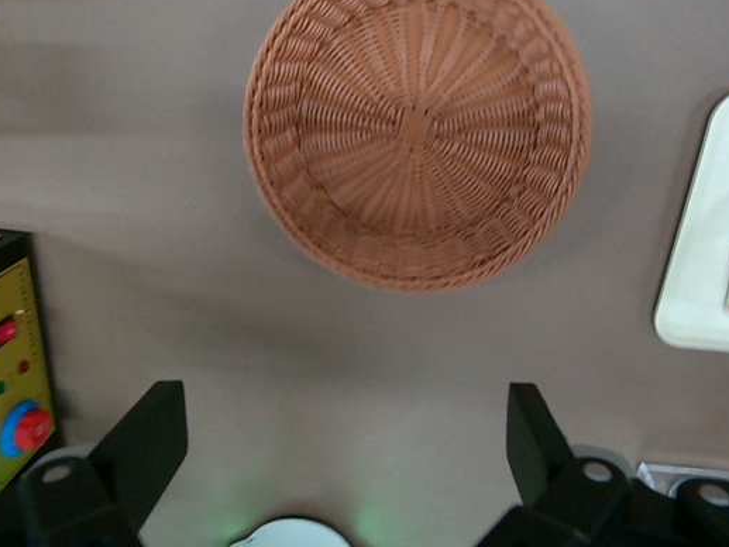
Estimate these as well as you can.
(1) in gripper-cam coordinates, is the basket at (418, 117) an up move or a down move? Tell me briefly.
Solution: Needs to go up.
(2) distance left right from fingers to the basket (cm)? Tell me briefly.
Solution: Something like 3.8cm right.
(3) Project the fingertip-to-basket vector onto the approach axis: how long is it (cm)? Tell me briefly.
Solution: Roughly 35.4cm.
